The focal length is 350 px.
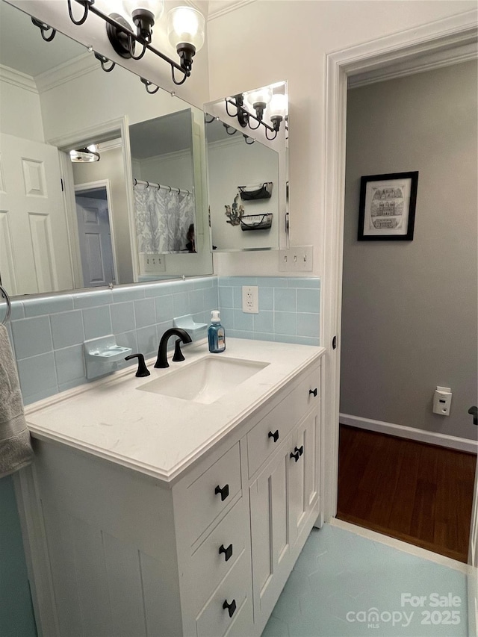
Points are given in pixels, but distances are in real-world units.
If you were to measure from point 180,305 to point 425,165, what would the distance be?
5.86 feet

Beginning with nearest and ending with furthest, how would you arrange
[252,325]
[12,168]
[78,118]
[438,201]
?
[12,168] → [78,118] → [252,325] → [438,201]

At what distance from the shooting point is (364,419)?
2635mm

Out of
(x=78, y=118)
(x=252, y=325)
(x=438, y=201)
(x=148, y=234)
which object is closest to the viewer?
(x=78, y=118)

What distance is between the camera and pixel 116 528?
0.82m

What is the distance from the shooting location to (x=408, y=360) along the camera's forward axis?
7.93ft

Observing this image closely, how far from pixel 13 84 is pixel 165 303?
809 mm

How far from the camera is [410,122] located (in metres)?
2.19

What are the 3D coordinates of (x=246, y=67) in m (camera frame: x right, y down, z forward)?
(0.03, -1.09, 1.54)

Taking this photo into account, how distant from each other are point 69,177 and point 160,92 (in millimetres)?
596

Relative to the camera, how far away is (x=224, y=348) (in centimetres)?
152

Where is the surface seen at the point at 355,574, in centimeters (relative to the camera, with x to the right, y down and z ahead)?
(49, 107, 148)

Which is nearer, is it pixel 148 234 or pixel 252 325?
pixel 148 234

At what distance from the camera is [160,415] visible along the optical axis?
3.06 feet

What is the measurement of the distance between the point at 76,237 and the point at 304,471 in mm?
1225

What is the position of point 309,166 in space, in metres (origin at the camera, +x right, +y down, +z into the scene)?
(0.29, -0.63, 1.47)

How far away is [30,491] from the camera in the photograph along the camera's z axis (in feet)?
3.20

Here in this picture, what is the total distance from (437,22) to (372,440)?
7.51ft

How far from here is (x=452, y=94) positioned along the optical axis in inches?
81.0

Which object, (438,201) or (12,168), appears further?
(438,201)

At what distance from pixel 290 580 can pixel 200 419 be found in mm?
1046

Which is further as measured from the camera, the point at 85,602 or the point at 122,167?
the point at 122,167

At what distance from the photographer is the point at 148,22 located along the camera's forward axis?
1.12 m
